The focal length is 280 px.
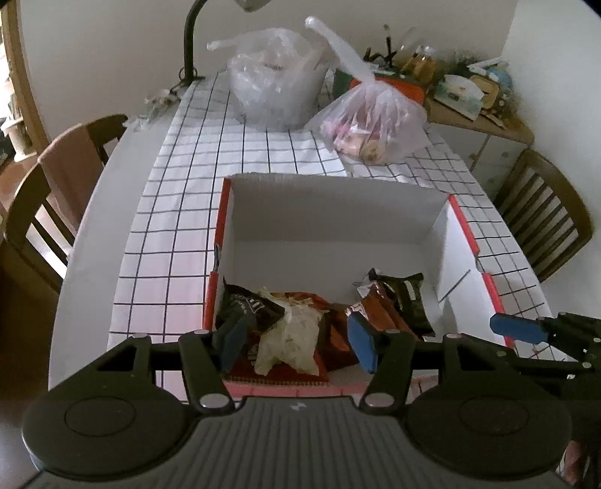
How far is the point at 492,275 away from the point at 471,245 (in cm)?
17.0

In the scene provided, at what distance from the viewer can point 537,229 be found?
798mm

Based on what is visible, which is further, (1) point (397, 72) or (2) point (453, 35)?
(2) point (453, 35)

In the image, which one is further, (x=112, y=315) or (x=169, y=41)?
(x=169, y=41)

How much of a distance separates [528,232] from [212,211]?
1.144 m

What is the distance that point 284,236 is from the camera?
36.4cm

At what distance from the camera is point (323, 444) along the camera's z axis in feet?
0.150

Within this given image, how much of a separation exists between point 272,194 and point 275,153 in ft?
0.730

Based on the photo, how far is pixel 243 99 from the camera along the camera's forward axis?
0.506m

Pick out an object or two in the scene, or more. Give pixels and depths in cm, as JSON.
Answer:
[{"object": "table", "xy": [180, 211], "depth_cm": 39.2}, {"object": "box", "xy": [338, 203], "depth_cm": 32.7}, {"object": "snacks", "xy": [289, 327], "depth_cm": 22.7}]

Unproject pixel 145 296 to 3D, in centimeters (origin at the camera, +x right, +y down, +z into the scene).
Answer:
(-18.4, 5.7, 30.6)

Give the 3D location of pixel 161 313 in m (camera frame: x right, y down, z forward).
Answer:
(-0.157, 0.074, 0.295)

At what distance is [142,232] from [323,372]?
30.6cm

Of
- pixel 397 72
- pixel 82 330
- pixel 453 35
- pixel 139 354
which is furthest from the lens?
pixel 453 35

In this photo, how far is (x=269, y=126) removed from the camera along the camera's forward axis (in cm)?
54.8

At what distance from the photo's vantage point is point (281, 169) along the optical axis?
0.469 meters

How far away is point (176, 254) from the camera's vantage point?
347mm

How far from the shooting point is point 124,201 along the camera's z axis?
1.297 feet
